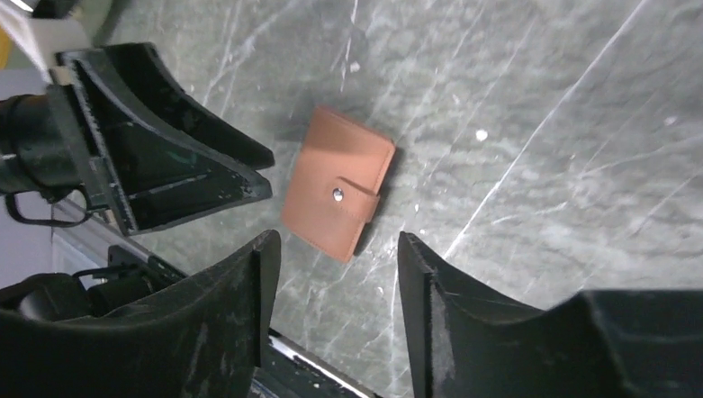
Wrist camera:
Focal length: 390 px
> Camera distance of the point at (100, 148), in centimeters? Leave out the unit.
20.2
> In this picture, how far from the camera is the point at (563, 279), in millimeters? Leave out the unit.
238
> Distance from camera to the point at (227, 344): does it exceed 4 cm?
Yes.
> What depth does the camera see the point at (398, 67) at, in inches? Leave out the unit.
11.1
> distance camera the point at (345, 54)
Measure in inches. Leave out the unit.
12.0
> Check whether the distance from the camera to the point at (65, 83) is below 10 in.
Yes.
